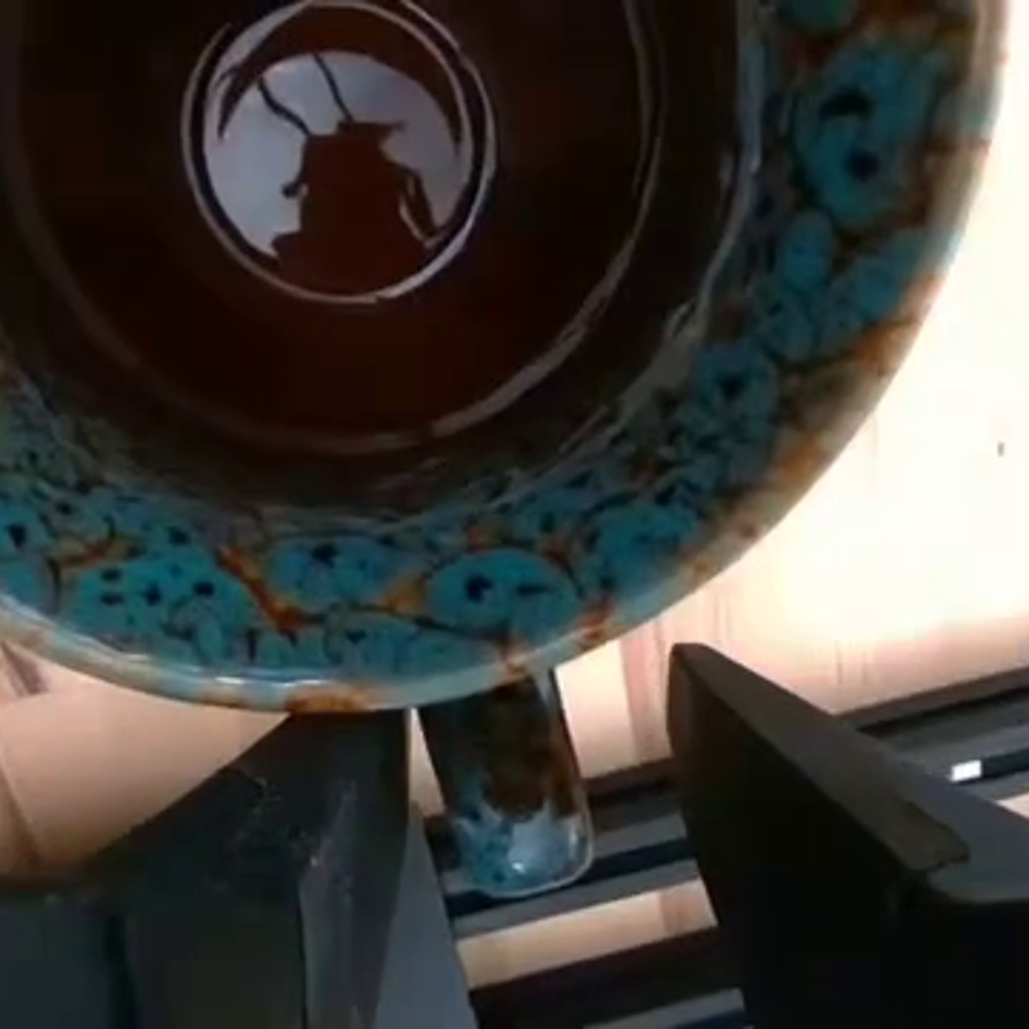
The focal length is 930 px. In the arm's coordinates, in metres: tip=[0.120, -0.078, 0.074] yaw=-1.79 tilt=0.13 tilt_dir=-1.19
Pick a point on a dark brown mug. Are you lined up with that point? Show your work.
Dark brown mug: at (327, 144)
Where the gripper would land: (465, 484)
Error right in the picture ~ -0.027 m
Error up in the picture ~ 0.066 m
Picture right, in the arm's axes = (cos(yaw), sin(yaw)) = (cos(-1.79), sin(-1.79)) = (-0.217, -0.976)
Picture up, in the arm's axes = (-sin(yaw), cos(yaw)) = (0.976, -0.217)
Move = error right * picture right + error up * picture up = -0.027 * (-0.217, -0.976) + 0.066 * (0.976, -0.217) = (0.070, 0.012) m
Goal = tip + move = (0.120, -0.078) + (0.070, 0.012) = (0.190, -0.066) m
Length of the move = sqrt(0.070**2 + 0.012**2) = 0.071 m
Lined up (within 0.02 m)? 0.071 >= 0.02, so no
